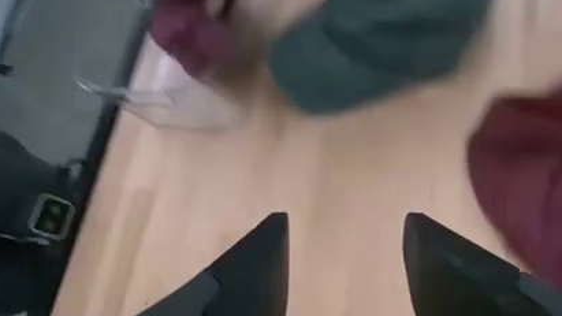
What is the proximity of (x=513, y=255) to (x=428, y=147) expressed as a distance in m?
0.128

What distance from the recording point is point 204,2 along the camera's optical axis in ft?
1.437

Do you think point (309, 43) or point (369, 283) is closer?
point (369, 283)

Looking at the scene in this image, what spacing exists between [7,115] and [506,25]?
2.312 meters

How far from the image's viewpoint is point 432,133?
1.480ft

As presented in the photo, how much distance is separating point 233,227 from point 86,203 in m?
0.203

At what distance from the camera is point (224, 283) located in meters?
0.071

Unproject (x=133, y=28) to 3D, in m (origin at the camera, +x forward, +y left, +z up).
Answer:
(0.662, 0.214, 0.188)

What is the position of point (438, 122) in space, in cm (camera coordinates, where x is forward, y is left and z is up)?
(45.4, -16.1, 3.6)

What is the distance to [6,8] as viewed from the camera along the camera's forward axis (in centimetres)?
249.7

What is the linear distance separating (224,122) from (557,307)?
0.494 m

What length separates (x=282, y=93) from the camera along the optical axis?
513 mm

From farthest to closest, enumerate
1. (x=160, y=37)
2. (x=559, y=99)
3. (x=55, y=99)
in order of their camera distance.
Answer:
(x=55, y=99)
(x=160, y=37)
(x=559, y=99)

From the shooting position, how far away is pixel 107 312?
0.484 meters

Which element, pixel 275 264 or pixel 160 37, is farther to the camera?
pixel 160 37

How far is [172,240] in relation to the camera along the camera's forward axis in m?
0.496

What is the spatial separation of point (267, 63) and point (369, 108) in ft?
0.421

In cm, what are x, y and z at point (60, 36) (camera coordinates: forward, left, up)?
(231.0, 111.0, 61.4)

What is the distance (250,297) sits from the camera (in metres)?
0.069

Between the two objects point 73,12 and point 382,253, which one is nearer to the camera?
point 382,253

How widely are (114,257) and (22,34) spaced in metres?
2.376

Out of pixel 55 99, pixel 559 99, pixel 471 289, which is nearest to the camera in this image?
pixel 471 289

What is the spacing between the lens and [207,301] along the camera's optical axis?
0.065 m
